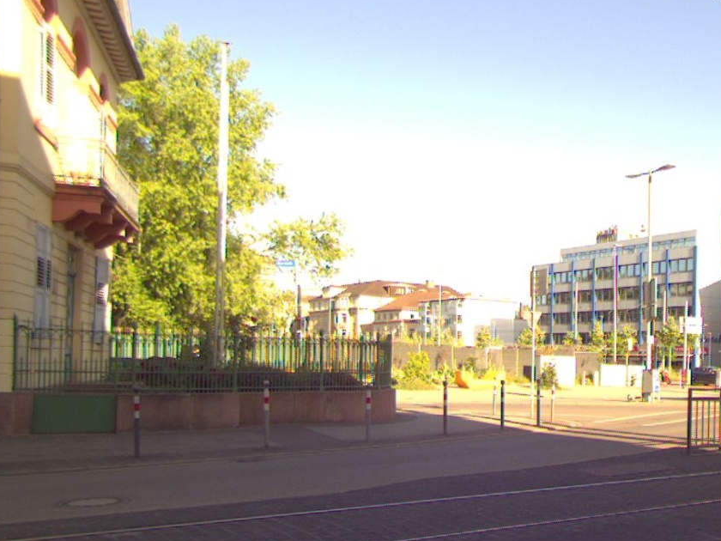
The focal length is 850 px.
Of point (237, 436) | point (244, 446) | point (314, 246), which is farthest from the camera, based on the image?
point (314, 246)

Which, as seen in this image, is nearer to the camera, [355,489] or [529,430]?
[355,489]

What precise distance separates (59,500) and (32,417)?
7.09 m

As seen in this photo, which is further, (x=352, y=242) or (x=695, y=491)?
(x=352, y=242)

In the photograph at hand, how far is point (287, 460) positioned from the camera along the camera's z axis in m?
11.5

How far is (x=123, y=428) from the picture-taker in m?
15.2

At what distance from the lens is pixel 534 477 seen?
932cm

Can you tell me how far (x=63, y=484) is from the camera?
958 centimetres

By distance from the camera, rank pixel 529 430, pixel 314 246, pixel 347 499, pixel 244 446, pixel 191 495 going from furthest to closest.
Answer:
pixel 314 246 → pixel 529 430 → pixel 244 446 → pixel 191 495 → pixel 347 499

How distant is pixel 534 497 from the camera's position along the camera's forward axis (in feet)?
26.4

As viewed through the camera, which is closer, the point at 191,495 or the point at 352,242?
the point at 191,495

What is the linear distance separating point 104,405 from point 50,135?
5374 mm

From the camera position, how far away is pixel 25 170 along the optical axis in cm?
1605

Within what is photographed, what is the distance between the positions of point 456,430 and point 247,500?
26.7ft

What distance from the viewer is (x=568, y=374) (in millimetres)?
54704

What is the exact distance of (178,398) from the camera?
629 inches

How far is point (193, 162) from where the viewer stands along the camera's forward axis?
2144 inches

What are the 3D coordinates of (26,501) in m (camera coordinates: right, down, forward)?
(-3.15, 2.15, 8.51)

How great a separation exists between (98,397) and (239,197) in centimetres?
3873

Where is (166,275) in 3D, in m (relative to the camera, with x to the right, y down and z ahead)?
(-12.19, 0.45, 57.21)

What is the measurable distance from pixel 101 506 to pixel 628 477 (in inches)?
220

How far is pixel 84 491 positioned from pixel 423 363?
36613mm

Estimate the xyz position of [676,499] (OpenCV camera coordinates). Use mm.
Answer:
(3073, 2130, 7732)
